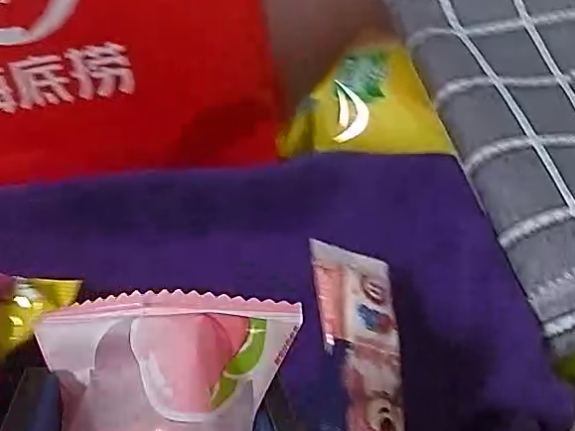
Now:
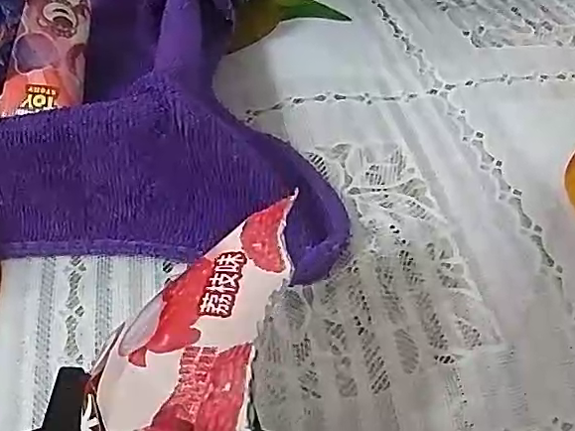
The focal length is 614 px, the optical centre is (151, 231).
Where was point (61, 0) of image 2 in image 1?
[381, 393]
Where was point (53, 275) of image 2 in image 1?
out of view
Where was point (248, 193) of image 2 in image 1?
out of view
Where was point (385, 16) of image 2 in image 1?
out of view
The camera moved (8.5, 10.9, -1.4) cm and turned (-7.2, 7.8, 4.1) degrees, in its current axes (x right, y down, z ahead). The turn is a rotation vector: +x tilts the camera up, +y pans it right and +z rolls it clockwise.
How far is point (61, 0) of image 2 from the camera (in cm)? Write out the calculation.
Match in image 1: (381, 393)
Lens distortion: too large to triangulate
Depth by eye: about 21.4 cm
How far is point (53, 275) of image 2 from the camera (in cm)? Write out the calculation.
Match in image 1: out of view, so can't triangulate
Depth by eye: about 16.4 cm
